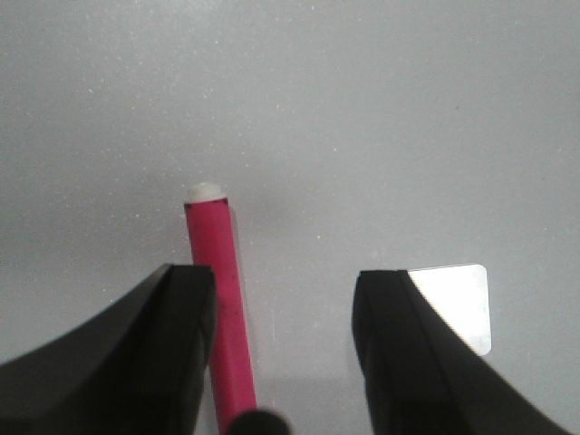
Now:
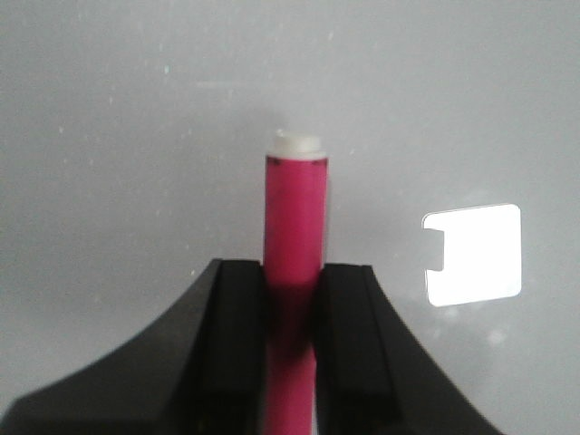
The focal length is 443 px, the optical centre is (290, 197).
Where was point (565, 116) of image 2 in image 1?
[468, 160]
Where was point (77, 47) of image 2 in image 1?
[110, 92]
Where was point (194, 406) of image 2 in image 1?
on the gripper
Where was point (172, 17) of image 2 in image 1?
[183, 74]
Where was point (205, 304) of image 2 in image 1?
on the gripper
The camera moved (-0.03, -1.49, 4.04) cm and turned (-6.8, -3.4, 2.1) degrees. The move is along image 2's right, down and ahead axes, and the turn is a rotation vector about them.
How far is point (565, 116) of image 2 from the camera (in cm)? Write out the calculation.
Match in image 1: (468, 160)
Lens distortion: small
Without the rotation = (468, 160) rotated by (6.8, 3.4, -2.1) degrees = (500, 97)
Disparity in x = 500 − 565 = -65 px
Pixels from centre = 500 − 290 = 210 px
Depth = (focal length × move right − pixels from centre × move ahead) / disparity = (443 × (-0.03) − 210 × 4.04) / (-65) = (-13.29 − 848.4) / (-65) = -861.69 / (-65) = 13.3 cm
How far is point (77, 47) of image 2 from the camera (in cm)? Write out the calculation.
Match in image 1: (110, 92)
Lens distortion: small
Without the rotation = (110, 92) rotated by (6.8, 3.4, -2.1) degrees = (130, 44)
Disparity in x = 130 − 77 = 53 px
Pixels from centre = 130 − 290 = -160 px
Depth = (focal length × move right − pixels from centre × move ahead) / disparity = (443 × (-0.03) − (-160) × 4.04) / 53 = (-13.29 − (-646.4)) / 53 = 633.11 / 53 = 11.9 cm
